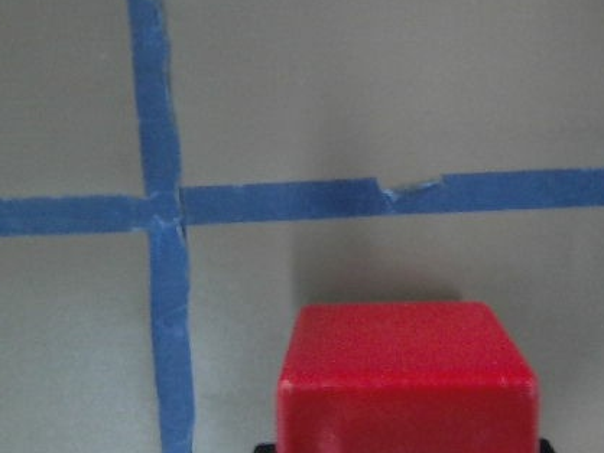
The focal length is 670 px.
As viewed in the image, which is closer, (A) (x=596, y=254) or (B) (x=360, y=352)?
(B) (x=360, y=352)

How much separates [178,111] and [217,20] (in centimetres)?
2.4

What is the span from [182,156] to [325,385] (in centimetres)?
7.5

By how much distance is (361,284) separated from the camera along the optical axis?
6.83 inches

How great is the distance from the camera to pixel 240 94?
168 millimetres

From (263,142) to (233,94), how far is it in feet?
0.045

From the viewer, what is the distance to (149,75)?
16.9 centimetres

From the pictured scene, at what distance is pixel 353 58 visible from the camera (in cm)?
16.4

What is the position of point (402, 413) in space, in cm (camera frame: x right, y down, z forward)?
(1.9, 3.5, 12.5)

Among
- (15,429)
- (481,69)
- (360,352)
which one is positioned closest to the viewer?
(360,352)

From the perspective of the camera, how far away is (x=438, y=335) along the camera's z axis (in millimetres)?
145

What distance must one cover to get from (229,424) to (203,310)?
0.107 ft

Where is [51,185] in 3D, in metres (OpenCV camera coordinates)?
(-0.064, -0.011, 0.176)

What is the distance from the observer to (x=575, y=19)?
0.158 metres

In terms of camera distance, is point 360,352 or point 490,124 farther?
point 490,124

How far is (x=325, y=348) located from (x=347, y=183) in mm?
47

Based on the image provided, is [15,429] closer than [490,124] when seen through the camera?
No

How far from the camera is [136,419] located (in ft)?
0.607

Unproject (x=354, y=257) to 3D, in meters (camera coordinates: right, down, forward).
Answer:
(0.014, 0.008, 0.172)

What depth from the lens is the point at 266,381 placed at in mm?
180

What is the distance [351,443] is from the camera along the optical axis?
0.126 m

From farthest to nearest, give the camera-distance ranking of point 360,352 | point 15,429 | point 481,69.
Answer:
1. point 15,429
2. point 481,69
3. point 360,352
